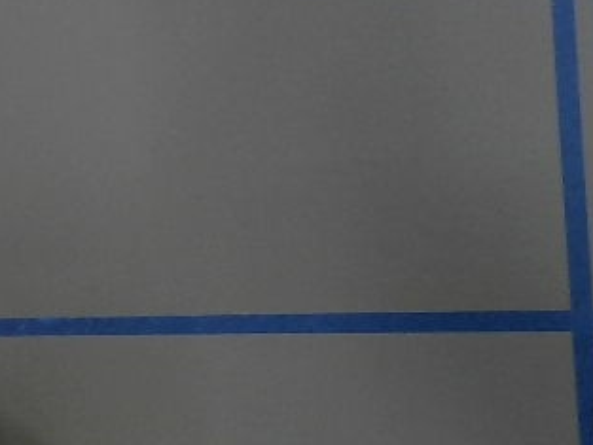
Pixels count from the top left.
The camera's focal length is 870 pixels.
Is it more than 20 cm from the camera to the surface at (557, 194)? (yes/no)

yes

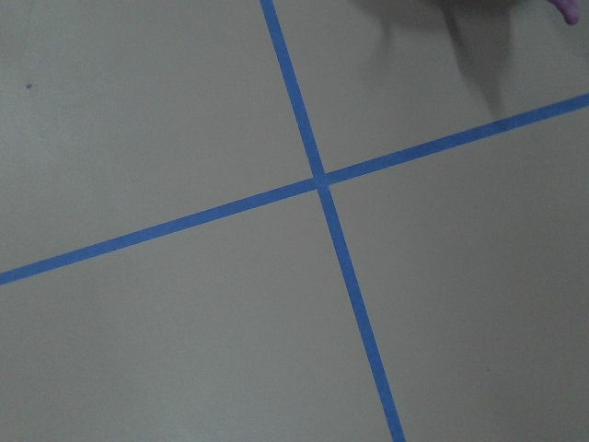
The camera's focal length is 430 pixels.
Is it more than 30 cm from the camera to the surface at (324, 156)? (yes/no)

yes

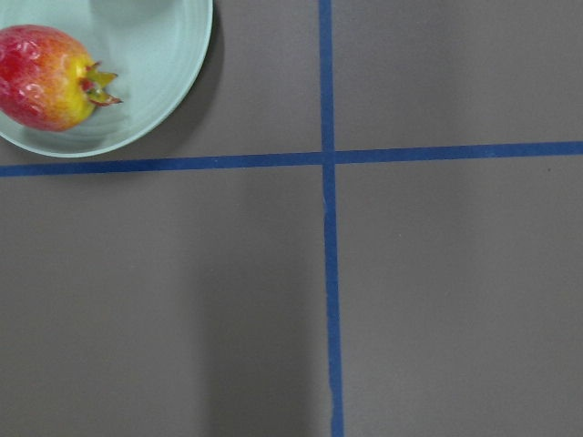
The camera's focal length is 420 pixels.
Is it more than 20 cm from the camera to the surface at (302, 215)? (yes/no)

yes

